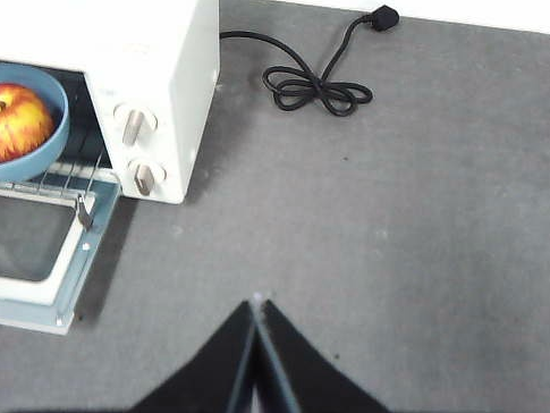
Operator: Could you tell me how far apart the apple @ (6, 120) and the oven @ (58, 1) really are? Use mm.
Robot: Measured point to point, the apple @ (6, 120) and the oven @ (58, 1) are 107 millimeters apart.
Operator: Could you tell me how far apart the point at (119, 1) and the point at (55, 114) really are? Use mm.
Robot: Measured point to point, the point at (119, 1) and the point at (55, 114) are 121 millimeters apart.
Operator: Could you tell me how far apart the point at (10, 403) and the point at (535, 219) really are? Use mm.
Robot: Measured point to point, the point at (10, 403) and the point at (535, 219) are 578 millimeters apart.
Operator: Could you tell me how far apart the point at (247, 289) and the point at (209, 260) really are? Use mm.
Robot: Measured point to point, the point at (247, 289) and the point at (209, 260) are 52 millimeters apart.
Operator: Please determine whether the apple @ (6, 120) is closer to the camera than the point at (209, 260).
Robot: yes
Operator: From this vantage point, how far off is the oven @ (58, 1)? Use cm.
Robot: Along the camera's viewing axis, the oven @ (58, 1) is 41.6 centimeters out.
